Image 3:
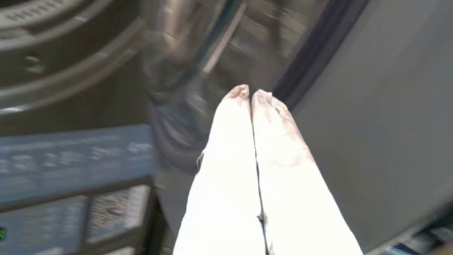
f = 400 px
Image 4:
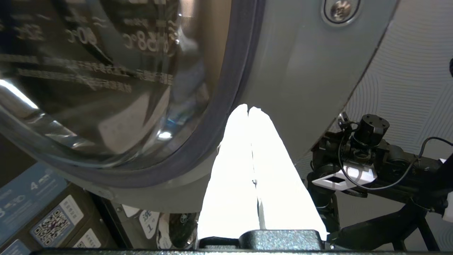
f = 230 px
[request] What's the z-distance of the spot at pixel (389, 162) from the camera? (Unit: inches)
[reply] About 20.1 inches
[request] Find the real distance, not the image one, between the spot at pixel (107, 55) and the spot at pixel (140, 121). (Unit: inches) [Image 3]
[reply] About 4.8 inches
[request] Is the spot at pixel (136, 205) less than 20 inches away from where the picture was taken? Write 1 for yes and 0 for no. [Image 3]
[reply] 0
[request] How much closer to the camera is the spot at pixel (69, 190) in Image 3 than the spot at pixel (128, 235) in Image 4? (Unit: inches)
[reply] 8.0 inches
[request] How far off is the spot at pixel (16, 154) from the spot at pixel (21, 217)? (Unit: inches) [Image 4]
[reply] About 5.0 inches
